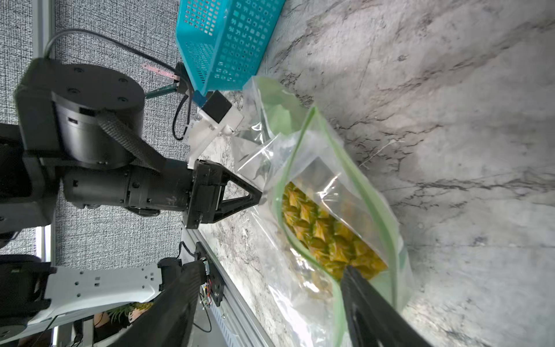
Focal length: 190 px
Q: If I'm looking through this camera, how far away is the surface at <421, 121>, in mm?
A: 184 mm
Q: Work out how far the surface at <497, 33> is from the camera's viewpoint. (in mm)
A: 148 mm
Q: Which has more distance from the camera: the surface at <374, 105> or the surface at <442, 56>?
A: the surface at <374, 105>
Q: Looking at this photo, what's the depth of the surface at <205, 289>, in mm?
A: 557 mm
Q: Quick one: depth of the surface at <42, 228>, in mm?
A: 564 mm
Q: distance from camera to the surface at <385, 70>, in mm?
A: 211 mm
